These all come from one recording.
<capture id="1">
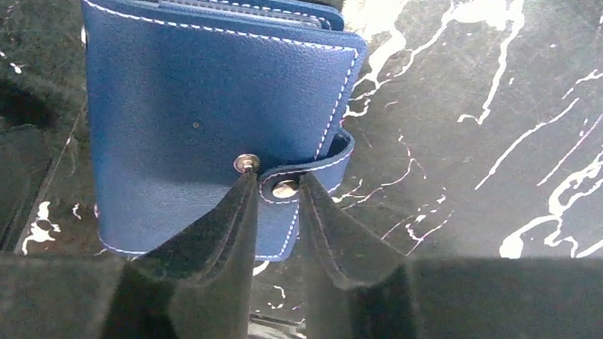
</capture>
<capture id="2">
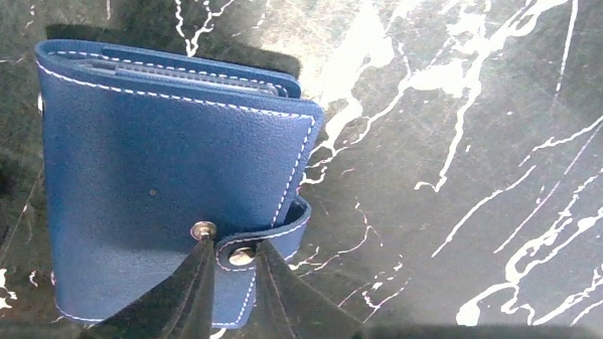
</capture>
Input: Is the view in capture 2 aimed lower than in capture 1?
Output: no
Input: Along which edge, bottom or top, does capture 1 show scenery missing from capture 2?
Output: bottom
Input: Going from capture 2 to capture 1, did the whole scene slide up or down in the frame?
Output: up
